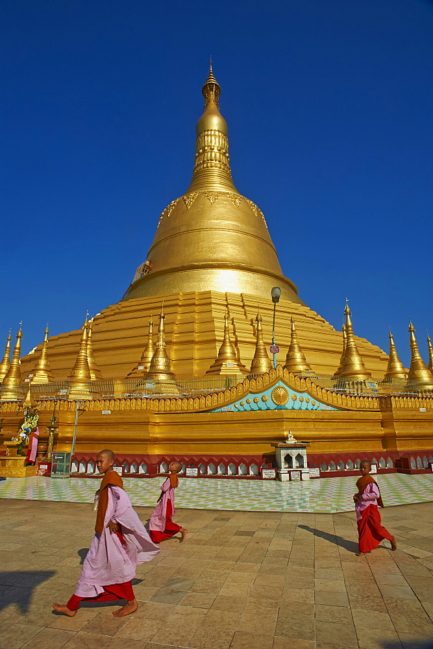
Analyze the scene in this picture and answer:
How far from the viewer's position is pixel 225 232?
2767 centimetres

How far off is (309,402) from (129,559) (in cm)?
1000

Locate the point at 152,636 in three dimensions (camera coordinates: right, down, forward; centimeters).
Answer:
(-47, 232, 302)

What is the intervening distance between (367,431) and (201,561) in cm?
1029

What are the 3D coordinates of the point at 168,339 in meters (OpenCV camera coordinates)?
(-2.45, 0.78, 20.70)

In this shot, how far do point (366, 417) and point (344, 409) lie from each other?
0.96 m

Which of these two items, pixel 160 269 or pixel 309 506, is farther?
pixel 160 269

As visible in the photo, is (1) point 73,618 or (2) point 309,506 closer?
(1) point 73,618

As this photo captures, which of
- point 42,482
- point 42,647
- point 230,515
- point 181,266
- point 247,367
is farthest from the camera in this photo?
point 181,266

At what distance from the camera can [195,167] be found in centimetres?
3425

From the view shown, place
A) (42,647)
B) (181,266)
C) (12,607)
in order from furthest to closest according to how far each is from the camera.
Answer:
(181,266) → (12,607) → (42,647)

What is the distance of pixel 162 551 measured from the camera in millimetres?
5168

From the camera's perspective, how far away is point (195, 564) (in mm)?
4598

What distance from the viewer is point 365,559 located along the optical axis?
4.71 meters

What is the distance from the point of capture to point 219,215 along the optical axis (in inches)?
1123

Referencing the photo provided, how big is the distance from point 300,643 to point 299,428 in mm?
9678

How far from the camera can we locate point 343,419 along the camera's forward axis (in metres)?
13.2

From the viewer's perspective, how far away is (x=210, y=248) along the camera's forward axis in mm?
26641

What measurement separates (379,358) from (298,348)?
334 inches

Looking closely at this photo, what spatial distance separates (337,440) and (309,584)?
9.51 meters

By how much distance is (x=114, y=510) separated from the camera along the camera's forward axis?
371 cm

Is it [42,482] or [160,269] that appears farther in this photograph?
[160,269]

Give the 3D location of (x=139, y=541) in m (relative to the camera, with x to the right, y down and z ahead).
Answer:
(-0.72, 2.03, 3.80)
